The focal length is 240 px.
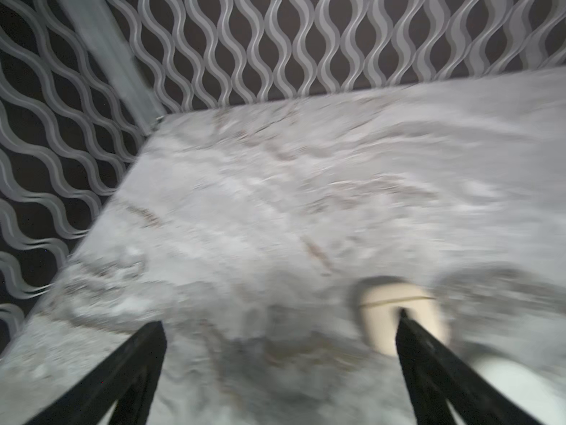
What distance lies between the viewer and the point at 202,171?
1.150 feet

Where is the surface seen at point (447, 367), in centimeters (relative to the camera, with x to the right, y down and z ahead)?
(4.8, 4.2, 7.4)

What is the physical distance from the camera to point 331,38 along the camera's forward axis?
1.280ft

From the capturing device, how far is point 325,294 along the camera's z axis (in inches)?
8.65

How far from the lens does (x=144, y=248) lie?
0.931 ft

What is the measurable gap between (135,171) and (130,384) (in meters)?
0.370

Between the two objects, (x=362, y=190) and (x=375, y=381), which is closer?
(x=375, y=381)

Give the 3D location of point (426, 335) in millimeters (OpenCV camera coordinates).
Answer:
(50, 40, 88)

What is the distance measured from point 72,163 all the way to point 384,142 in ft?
1.497

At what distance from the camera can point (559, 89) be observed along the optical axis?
1.069 feet

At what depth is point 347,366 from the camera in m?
0.187

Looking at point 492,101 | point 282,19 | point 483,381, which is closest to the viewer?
point 483,381

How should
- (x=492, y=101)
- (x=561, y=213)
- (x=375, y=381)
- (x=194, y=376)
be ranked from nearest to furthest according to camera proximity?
(x=375, y=381) → (x=194, y=376) → (x=561, y=213) → (x=492, y=101)

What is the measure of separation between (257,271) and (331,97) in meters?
0.315

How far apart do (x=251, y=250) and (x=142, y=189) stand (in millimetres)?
205

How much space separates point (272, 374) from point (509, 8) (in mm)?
548

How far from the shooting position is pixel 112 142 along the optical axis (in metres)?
0.431

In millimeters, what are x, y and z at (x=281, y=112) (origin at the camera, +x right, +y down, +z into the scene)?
(-3, -162, 409)

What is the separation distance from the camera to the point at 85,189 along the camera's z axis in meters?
0.381

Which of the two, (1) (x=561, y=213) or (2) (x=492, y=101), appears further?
(2) (x=492, y=101)

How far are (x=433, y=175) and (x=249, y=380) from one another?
0.877 ft

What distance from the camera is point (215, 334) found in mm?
216

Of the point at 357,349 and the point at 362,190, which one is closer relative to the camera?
the point at 357,349
